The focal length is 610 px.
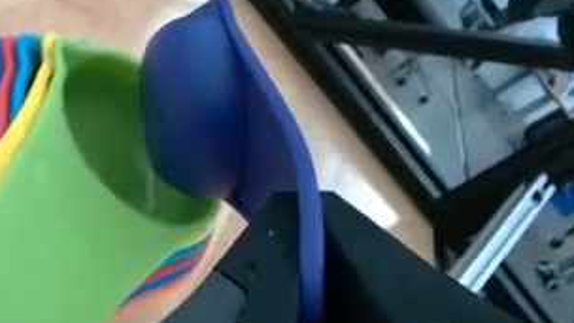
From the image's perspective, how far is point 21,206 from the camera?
0.129m

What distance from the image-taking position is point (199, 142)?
0.431 ft

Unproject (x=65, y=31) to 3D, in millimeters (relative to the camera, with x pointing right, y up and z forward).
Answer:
(-109, 64, 289)

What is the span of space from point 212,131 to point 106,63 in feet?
0.211

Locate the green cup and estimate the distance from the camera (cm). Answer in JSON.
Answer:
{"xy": [10, 246], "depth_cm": 12.4}

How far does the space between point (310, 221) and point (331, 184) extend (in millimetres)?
372

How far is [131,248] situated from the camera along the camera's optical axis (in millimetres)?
151

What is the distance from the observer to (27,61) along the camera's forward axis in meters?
0.157

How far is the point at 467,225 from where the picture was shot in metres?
0.540

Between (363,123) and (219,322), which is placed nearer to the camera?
(219,322)

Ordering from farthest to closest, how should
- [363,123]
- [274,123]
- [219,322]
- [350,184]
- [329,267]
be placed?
[363,123] > [350,184] > [274,123] > [329,267] > [219,322]

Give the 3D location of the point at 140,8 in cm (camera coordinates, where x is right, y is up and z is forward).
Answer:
(-9.0, 9.4, 36.6)

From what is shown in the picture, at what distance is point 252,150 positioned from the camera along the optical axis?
0.424 feet

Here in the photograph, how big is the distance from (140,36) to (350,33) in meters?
0.221

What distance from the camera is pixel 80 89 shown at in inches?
6.60

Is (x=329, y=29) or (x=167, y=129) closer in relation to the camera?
(x=167, y=129)

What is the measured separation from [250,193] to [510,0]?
20.3 cm

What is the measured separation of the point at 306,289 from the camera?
0.254 feet
